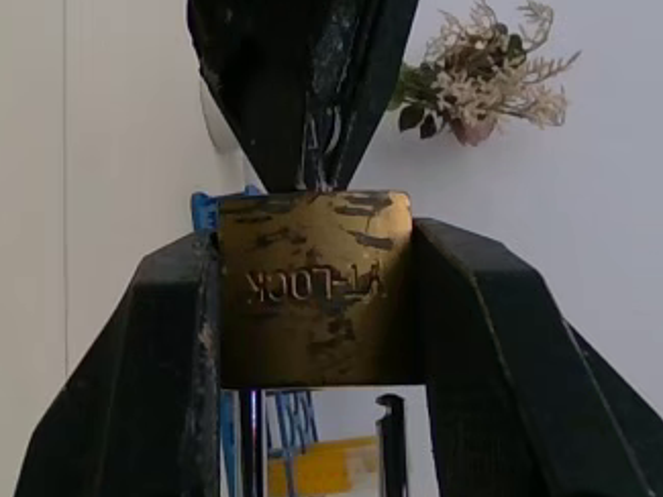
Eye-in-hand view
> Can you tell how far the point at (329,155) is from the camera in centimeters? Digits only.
11.1
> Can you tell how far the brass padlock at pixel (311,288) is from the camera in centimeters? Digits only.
9.8
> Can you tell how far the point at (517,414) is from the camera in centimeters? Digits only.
6.7
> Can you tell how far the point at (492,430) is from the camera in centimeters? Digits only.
7.2
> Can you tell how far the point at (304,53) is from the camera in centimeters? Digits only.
10.6
